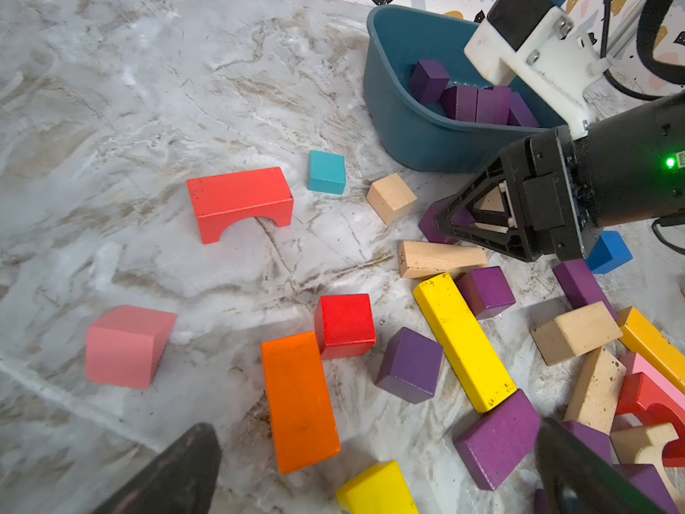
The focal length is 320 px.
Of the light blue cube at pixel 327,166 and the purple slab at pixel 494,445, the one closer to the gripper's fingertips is the purple slab.
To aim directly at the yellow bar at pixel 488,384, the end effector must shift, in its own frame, down.
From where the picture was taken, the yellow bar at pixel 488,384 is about 21 cm away.
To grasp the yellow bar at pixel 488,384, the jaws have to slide right.
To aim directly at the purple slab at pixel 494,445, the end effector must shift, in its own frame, down.
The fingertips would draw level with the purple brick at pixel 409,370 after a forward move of 8 cm.
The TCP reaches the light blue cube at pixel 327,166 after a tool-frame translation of 4 cm left, 3 cm up and 19 cm forward.
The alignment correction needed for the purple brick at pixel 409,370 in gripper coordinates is 2 cm right and 5 cm down.
